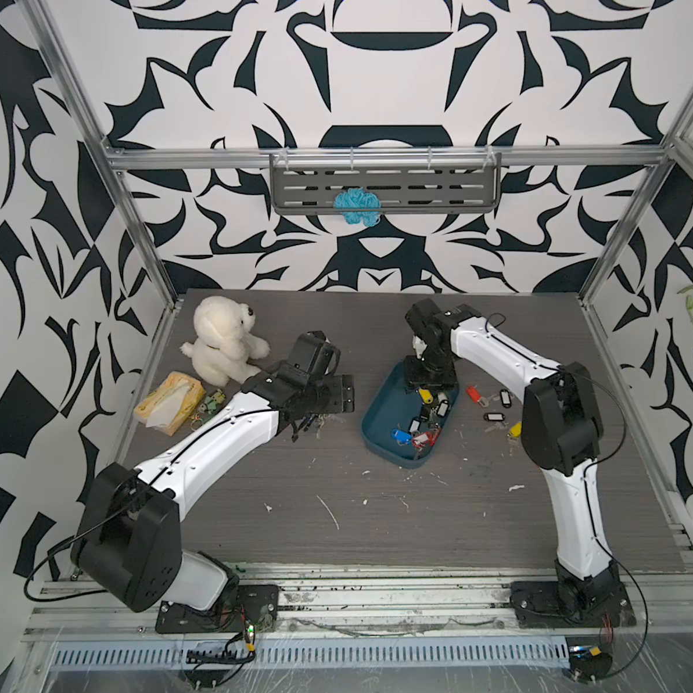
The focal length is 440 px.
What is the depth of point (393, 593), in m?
0.771
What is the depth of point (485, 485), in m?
0.896
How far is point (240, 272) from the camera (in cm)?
119.8
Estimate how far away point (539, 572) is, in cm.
80.1
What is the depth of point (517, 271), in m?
1.214
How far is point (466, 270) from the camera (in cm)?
121.2
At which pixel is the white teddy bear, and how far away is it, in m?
(223, 348), 0.923 m
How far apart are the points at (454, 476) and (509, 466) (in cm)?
11.9
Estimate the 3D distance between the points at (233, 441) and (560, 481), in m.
0.434
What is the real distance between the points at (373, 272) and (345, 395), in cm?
52.1
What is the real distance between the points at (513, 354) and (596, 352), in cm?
62.6
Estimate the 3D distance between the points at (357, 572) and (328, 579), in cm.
5.6
